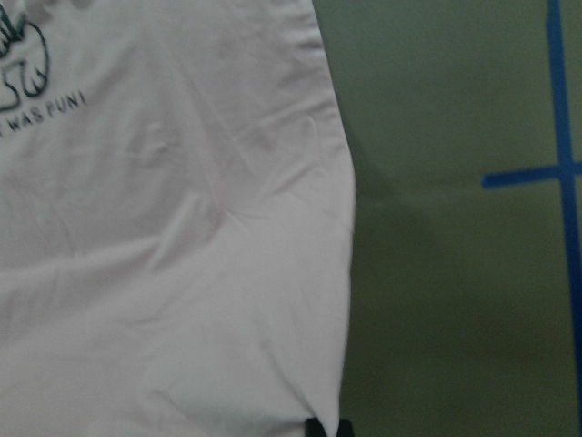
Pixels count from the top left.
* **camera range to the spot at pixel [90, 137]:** 325 mm.
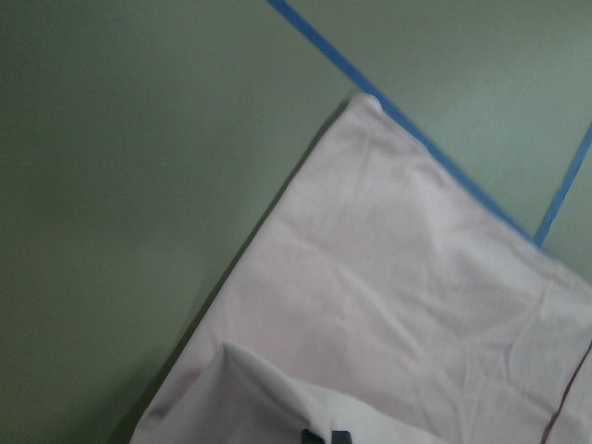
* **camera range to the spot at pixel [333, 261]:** 291 mm.
